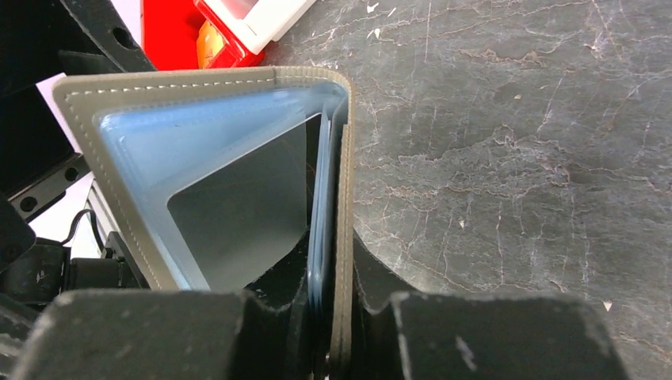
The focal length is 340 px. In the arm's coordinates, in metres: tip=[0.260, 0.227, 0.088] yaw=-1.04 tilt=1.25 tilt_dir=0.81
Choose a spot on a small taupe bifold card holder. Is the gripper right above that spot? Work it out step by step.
Small taupe bifold card holder: at (215, 146)
Spot straight below the gripper: (330, 229)
Offset right in the image: about 0.010 m (as if seen from straight overhead; perspective puts the point's pixel left of the landing spot)
Offset up in the image: about 0.016 m
Image right, in the arm's axes = (cos(yaw), sin(yaw)) = (cos(-1.04), sin(-1.04)) = (0.506, -0.862)
Image up, in the arm's axes = (-sin(yaw), cos(yaw)) = (0.862, 0.506)
Move = offset right * image right + offset up * image up = 0.010 * (0.506, -0.862) + 0.016 * (0.862, 0.506) = (0.019, -0.001) m
Target = tip + move = (0.260, 0.227) + (0.019, -0.001) = (0.279, 0.226) m
Distance to move = sqrt(0.019^2 + (-0.001)^2) = 0.019 m
Lined up (within 0.02 m)? 0.019 < 0.02, so yes
